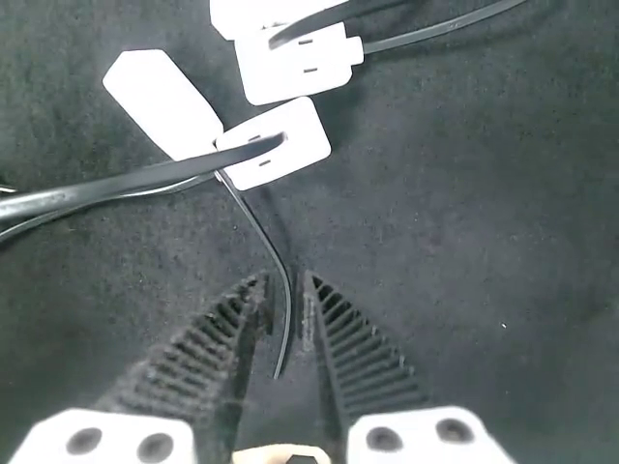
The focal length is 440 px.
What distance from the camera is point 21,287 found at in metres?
0.239

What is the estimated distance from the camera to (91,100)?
0.218 m

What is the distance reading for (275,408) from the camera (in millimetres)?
253

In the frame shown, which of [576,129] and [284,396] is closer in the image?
[576,129]

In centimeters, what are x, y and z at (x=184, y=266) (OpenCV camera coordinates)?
(-6.4, 2.2, 23.5)

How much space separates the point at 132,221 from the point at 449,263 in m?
0.168

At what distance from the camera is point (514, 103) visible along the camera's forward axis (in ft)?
0.707

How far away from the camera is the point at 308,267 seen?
23.4cm

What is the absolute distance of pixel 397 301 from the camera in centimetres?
23.8

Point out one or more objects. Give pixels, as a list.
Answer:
- thin wire (287, 324)

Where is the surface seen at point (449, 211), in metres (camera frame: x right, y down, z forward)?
(0.075, -0.007, 0.227)

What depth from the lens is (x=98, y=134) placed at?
221 mm

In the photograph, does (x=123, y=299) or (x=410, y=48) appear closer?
(x=410, y=48)

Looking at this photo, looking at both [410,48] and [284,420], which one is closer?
[410,48]

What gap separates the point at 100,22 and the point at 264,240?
131 millimetres

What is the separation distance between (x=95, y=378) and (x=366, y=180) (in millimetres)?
188

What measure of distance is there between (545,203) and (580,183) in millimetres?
20

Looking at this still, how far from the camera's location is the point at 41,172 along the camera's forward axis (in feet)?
0.740
